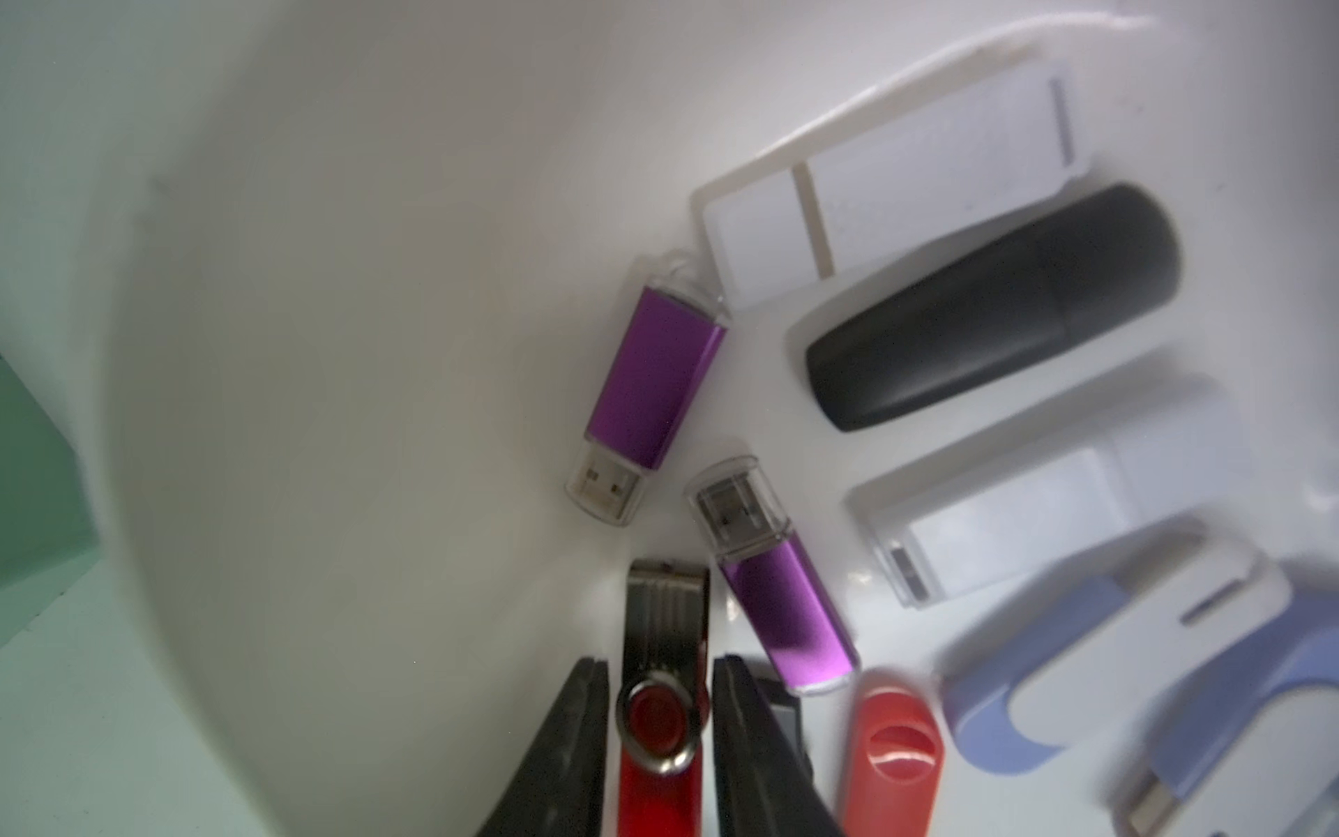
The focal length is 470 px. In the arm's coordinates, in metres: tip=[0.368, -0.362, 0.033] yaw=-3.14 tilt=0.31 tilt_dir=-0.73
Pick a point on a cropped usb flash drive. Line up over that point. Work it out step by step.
Cropped usb flash drive: pixel (661, 715)
Spot straight below the gripper: (665, 678)
Gap right in the picture ≈ 0.001 m
Gap up in the picture ≈ 0.000 m
Picture right, in the arm's axes = (cos(yaw), sin(yaw)) = (cos(-3.14), sin(-3.14)) = (-1.000, -0.002)
Picture up, in the arm's axes = (-sin(yaw), cos(yaw)) = (0.002, -1.000)
Move = gap right × picture right + gap up × picture up = 0.001 × (-1.000, -0.002) + 0.000 × (0.002, -1.000) = (-0.001, 0.000) m
New position = tip + move = (0.368, -0.362) + (-0.001, 0.000) = (0.367, -0.362) m
Length of the move = √((-0.001)² + 0.000²) = 0.001 m
Lined up to begin with (within 0.02 m)? 0.001 < 0.02, so yes
